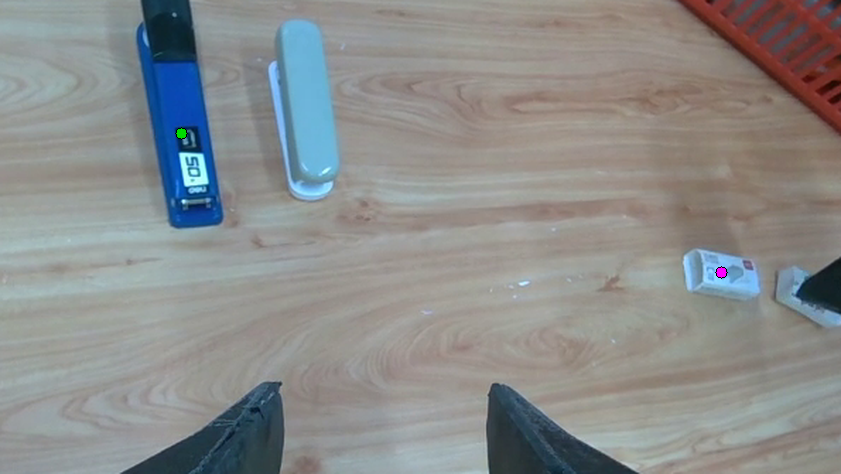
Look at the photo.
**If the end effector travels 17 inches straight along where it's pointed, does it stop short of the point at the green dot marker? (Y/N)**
N

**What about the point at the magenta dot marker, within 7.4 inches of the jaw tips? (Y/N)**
N

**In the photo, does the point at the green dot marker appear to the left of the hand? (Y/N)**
Y

